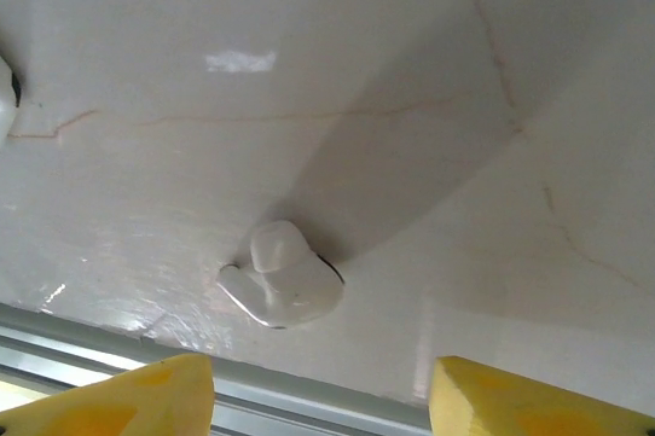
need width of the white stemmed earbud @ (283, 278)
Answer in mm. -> 21mm
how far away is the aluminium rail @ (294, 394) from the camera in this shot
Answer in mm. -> 148mm
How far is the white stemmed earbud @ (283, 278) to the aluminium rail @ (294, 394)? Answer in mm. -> 65mm
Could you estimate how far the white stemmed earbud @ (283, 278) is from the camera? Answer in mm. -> 99mm
